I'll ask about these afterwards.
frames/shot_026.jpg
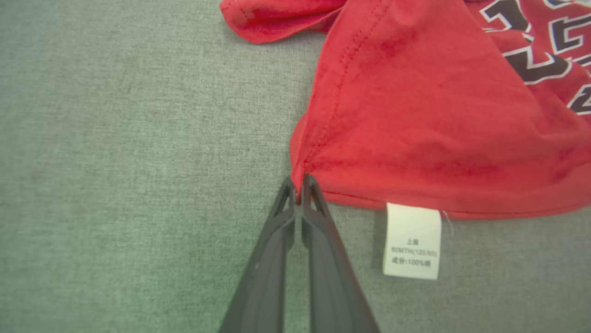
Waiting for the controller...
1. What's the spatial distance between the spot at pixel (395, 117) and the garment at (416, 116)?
1.2 centimetres
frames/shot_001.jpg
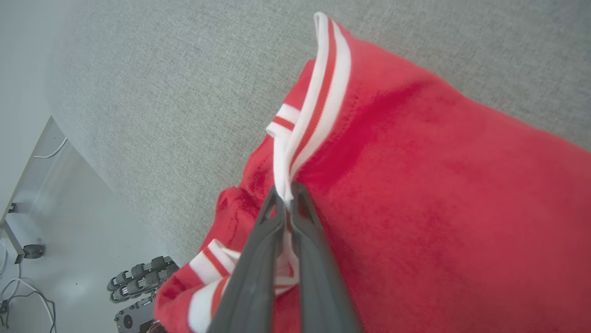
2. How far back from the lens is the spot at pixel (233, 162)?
15.9 centimetres
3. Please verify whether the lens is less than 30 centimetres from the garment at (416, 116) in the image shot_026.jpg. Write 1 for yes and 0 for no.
1
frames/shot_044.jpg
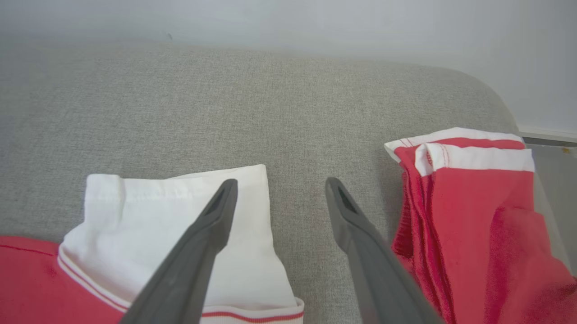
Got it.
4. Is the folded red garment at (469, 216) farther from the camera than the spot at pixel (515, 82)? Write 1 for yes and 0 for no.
0
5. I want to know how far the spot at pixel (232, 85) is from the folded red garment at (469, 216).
23.4 centimetres
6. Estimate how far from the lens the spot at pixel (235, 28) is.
36.0 centimetres
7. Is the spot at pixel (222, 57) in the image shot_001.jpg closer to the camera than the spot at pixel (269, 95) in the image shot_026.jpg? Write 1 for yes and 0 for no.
0
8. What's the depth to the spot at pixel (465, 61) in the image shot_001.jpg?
11.2 centimetres
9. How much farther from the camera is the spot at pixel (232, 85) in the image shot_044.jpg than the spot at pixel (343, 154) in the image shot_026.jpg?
10.9 centimetres
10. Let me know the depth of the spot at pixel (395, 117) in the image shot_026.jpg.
13.0 centimetres
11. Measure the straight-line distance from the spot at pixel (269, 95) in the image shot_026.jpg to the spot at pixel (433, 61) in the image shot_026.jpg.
10.7 centimetres
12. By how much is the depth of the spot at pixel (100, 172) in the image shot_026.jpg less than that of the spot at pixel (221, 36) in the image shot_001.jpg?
8.1 centimetres
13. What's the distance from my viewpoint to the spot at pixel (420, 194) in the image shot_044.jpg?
14.8 centimetres
